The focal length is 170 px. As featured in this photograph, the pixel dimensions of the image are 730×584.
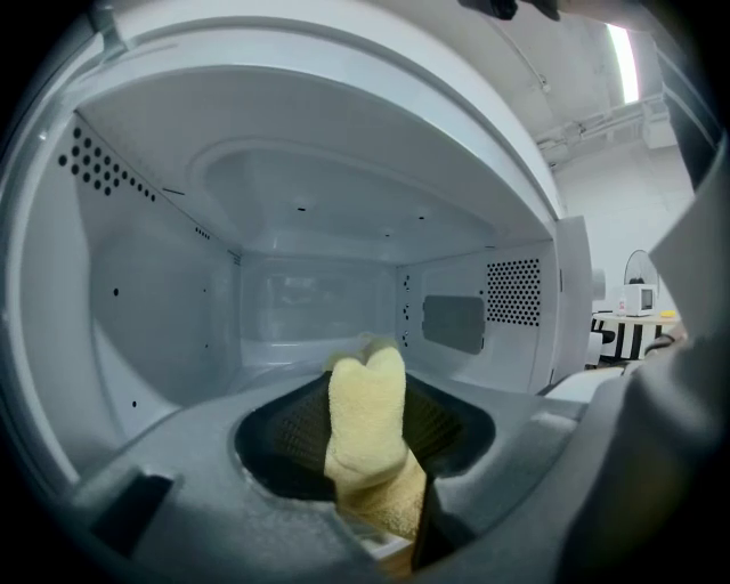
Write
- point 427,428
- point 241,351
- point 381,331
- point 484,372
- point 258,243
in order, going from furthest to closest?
point 381,331 → point 241,351 → point 258,243 → point 484,372 → point 427,428

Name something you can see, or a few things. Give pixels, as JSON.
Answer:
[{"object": "folded yellow cloth", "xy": [367, 410]}]

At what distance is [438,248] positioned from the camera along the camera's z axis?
203 mm

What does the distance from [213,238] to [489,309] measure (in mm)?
302

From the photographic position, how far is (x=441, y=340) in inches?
9.06

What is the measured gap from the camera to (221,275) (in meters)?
0.177

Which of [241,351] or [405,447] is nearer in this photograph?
[405,447]

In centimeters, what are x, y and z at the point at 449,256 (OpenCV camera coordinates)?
(11.6, -4.5, 22.1)

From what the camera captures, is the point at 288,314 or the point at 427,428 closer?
the point at 427,428

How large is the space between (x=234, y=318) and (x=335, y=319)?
6.39 inches

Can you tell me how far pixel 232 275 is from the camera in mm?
203

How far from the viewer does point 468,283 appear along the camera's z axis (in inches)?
7.72

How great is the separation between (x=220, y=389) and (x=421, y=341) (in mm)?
284

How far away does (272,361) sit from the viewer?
0.811 feet

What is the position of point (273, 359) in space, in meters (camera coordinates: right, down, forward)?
(-0.150, 0.116, 0.249)

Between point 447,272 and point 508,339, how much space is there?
117 millimetres

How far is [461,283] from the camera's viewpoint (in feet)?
0.675

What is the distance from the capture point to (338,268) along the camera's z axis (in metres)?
0.294
